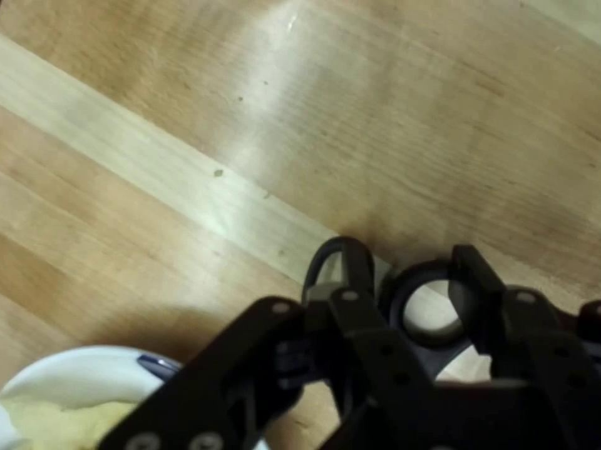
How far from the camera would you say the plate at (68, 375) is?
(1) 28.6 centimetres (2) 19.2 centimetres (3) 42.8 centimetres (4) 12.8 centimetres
(2) 19.2 centimetres
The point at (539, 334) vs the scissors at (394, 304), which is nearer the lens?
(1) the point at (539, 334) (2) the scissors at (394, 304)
(1) the point at (539, 334)
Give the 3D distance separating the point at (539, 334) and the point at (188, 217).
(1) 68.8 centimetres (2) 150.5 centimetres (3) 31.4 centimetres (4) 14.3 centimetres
(4) 14.3 centimetres
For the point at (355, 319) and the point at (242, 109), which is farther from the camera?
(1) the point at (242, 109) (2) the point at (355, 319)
(1) the point at (242, 109)
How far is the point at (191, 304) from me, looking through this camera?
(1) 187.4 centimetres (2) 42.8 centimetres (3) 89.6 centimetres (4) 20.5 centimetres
(4) 20.5 centimetres
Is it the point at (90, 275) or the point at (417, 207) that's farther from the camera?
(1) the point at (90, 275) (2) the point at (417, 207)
(1) the point at (90, 275)
